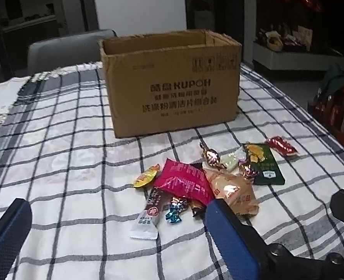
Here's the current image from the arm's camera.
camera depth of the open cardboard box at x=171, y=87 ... 37.2 centimetres
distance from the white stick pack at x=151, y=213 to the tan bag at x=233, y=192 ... 9.8 centimetres
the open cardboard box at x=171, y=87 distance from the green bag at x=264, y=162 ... 18.5 centimetres
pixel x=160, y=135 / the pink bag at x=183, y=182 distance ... 15.6 centimetres
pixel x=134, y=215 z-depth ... 28.2 centimetres
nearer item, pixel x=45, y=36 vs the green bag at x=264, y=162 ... the green bag at x=264, y=162
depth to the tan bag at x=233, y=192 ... 26.4 centimetres
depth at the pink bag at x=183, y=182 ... 27.9 centimetres
